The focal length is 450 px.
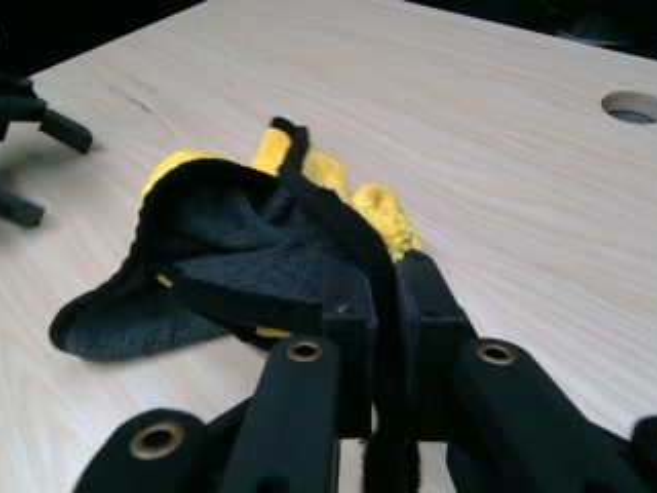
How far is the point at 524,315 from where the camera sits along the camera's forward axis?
24.4cm

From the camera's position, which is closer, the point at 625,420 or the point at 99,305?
the point at 625,420

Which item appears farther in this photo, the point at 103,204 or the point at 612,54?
the point at 612,54

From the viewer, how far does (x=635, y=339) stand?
227 millimetres

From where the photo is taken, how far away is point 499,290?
25.6 centimetres

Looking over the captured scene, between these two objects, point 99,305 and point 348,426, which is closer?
point 348,426

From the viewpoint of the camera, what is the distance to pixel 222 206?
26.3cm

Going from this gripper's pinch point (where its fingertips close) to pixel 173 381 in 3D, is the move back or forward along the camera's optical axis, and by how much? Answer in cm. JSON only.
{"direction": "forward", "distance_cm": 12.7}

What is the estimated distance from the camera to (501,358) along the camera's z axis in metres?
0.07

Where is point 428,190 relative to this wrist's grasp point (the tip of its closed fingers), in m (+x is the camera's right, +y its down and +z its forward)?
(0.062, -0.049, 0.206)

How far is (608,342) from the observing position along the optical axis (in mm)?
228

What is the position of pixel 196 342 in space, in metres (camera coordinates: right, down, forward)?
(-0.076, 0.055, 0.254)

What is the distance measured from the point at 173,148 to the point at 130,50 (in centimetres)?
23.9

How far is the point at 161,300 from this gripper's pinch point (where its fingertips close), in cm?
18.1

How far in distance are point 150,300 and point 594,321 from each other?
246mm

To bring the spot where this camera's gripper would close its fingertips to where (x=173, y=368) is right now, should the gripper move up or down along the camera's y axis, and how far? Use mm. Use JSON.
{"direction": "down", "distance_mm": 59}

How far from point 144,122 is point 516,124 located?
1.092 ft

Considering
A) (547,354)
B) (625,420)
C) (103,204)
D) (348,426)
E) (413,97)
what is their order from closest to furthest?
(348,426), (625,420), (547,354), (103,204), (413,97)

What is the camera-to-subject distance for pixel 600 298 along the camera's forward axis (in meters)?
0.25

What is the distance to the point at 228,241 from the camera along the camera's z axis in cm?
25.4

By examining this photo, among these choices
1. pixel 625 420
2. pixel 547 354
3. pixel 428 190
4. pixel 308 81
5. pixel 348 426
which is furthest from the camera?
pixel 308 81

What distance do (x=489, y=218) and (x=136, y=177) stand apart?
0.28 meters

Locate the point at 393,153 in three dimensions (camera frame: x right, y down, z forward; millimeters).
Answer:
(51, -73, 351)

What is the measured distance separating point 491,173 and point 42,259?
0.33m

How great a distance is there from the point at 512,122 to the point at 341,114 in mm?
143

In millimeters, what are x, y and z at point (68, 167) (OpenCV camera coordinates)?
(-226, -69, 386)

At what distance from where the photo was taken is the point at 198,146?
385 millimetres
